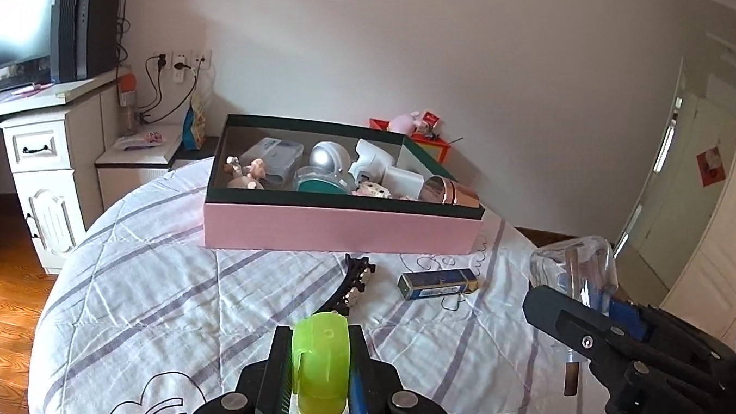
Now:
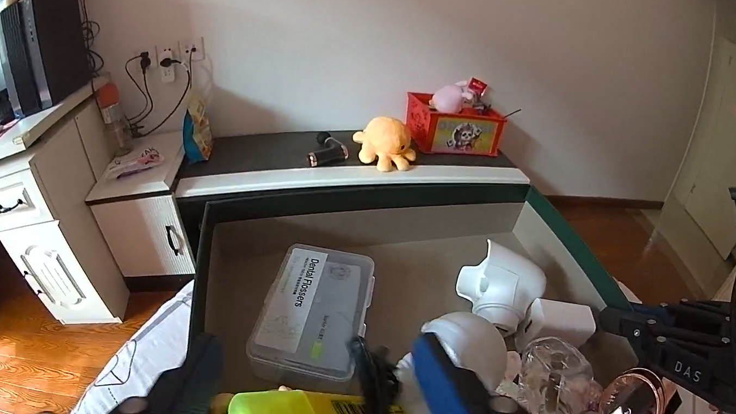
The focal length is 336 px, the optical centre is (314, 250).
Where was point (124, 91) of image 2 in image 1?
[140, 83]
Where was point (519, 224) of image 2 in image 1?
[399, 158]
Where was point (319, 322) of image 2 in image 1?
[273, 154]
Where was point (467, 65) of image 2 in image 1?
[423, 100]
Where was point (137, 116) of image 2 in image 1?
[147, 106]
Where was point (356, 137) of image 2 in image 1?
hidden
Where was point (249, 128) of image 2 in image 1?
hidden
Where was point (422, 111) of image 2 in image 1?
hidden
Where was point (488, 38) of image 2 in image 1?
[444, 79]
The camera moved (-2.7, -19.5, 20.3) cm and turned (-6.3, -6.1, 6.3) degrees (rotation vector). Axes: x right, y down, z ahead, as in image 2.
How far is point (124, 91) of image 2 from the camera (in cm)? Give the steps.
Match in image 1: (140, 83)
Lens distortion: too large to triangulate
Depth ≈ 96.3 cm
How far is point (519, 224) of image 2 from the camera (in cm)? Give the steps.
Match in image 1: (399, 158)
Lens distortion: too large to triangulate
Depth ≈ 27.7 cm
